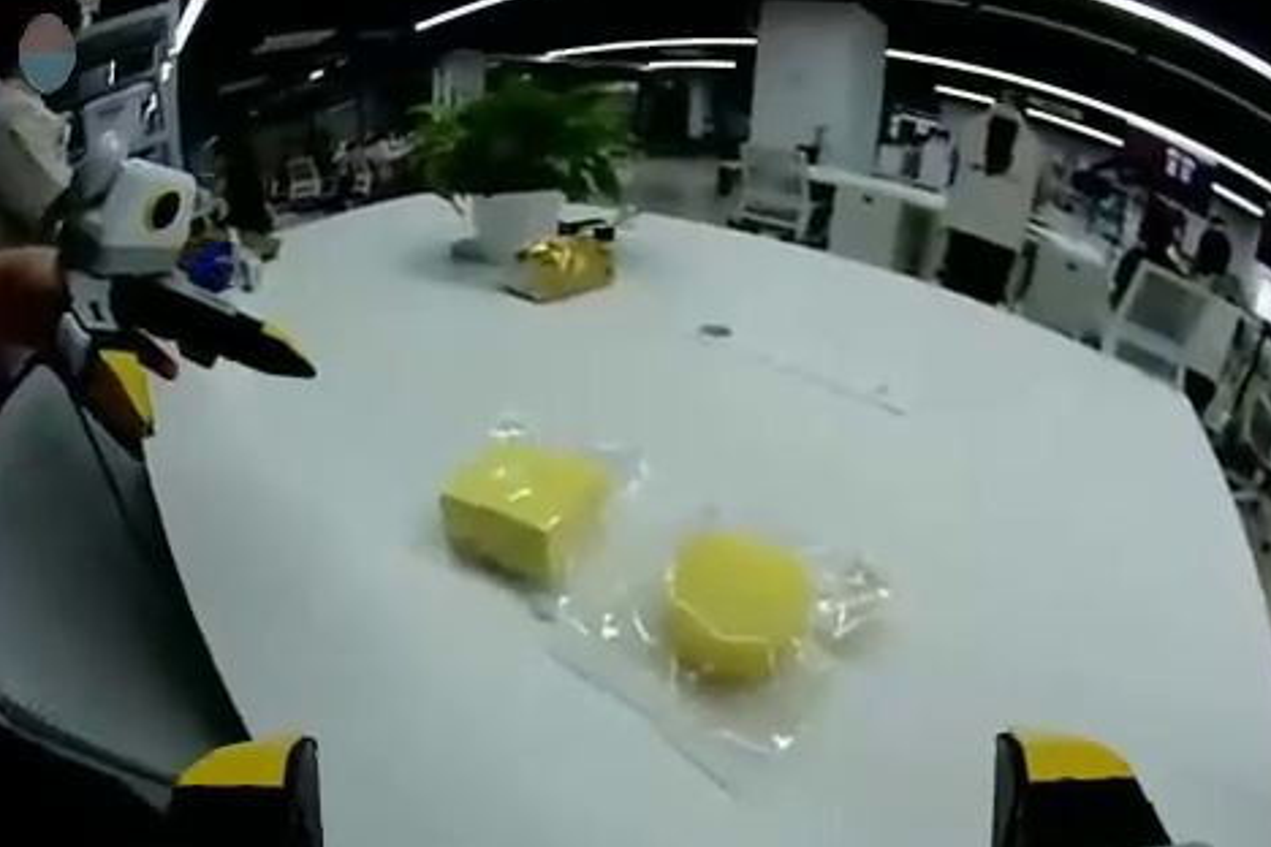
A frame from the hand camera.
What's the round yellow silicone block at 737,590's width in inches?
2.8 in
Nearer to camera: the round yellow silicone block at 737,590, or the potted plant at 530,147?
The round yellow silicone block
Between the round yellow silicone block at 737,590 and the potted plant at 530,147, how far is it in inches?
30.0 in
